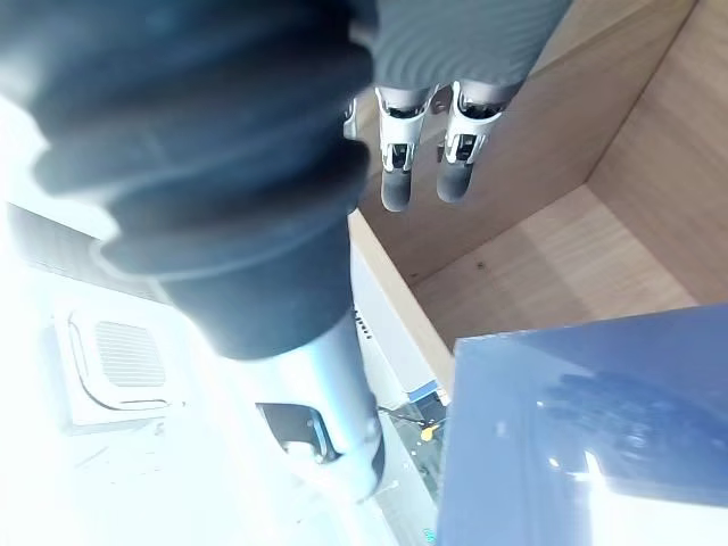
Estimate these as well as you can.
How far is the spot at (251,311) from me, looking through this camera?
0.08m
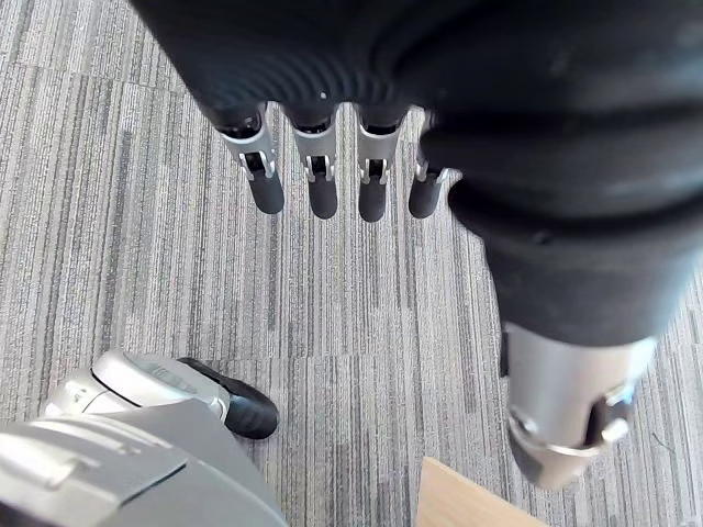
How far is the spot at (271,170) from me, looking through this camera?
0.15m
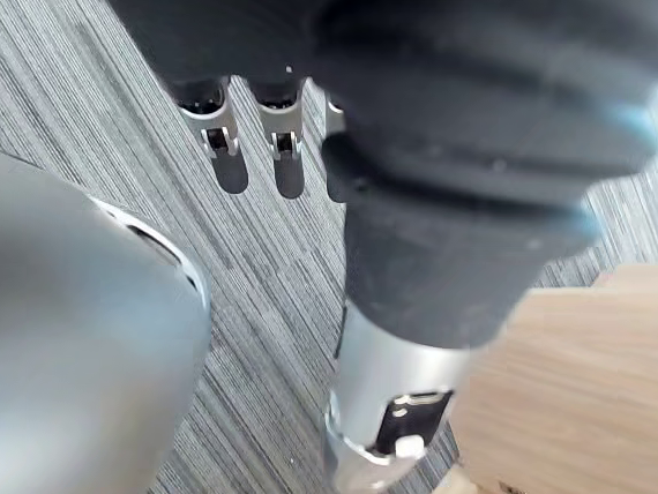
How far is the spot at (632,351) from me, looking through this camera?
0.41m
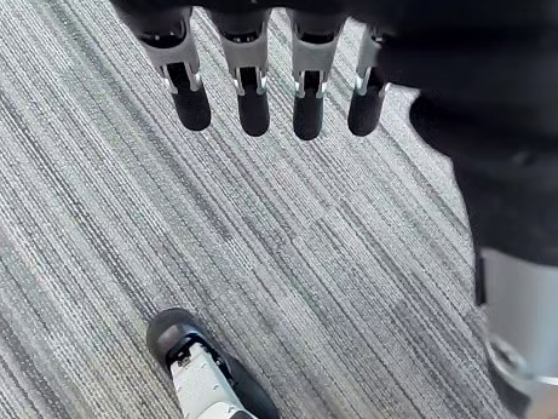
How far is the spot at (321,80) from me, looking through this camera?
0.16m
